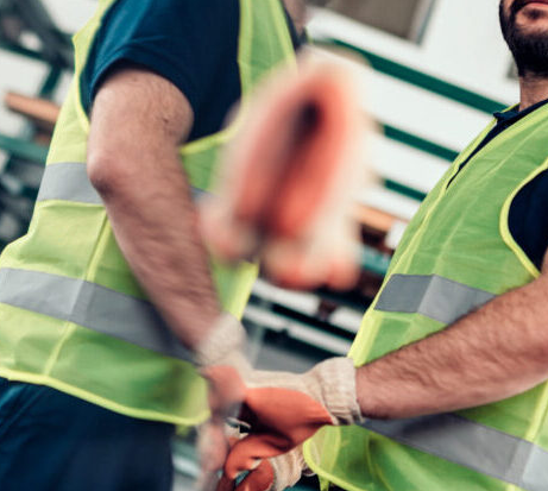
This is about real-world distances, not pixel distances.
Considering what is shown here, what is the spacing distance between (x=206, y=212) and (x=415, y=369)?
16.3 inches

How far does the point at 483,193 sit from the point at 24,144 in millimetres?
1190

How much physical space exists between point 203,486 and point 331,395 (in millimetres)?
267

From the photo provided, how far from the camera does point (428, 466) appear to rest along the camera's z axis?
0.75 meters

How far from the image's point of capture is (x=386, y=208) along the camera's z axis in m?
2.26

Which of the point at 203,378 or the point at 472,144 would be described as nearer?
the point at 203,378

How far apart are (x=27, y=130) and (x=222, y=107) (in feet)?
6.68

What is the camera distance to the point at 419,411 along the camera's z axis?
670 millimetres

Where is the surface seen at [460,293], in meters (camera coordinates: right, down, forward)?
(0.15, 0.04, 0.74)

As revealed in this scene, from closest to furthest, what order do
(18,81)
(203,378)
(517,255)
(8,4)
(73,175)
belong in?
(203,378) → (73,175) → (517,255) → (8,4) → (18,81)

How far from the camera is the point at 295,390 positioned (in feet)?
1.64

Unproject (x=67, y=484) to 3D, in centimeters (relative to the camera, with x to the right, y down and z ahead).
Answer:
(-8, 10, 37)

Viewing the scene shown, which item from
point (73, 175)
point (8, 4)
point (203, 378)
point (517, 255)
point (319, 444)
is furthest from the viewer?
point (8, 4)

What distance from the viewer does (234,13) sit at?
377mm

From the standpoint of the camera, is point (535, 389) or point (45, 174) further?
point (535, 389)

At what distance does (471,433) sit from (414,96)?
169 cm

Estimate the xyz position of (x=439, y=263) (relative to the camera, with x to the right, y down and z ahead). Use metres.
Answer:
(0.14, 0.01, 0.76)

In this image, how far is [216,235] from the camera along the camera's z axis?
24 centimetres

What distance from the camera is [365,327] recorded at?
84 cm

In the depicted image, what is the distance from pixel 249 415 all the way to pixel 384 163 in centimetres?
192

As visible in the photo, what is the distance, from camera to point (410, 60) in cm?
267

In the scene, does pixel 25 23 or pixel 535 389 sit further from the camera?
pixel 25 23

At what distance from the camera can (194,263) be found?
1.11 feet
